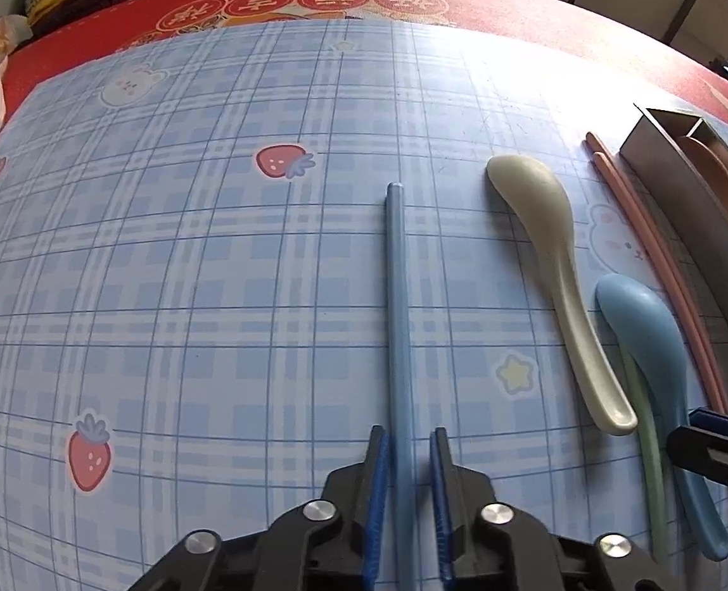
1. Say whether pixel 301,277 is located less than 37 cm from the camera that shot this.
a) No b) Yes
b
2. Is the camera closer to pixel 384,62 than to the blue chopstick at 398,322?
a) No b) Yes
a
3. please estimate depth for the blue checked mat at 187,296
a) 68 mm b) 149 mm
b
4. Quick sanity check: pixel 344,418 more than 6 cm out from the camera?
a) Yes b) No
a
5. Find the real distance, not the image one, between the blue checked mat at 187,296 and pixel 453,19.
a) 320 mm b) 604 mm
a
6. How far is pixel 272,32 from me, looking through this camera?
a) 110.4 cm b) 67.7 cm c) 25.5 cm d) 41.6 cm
c
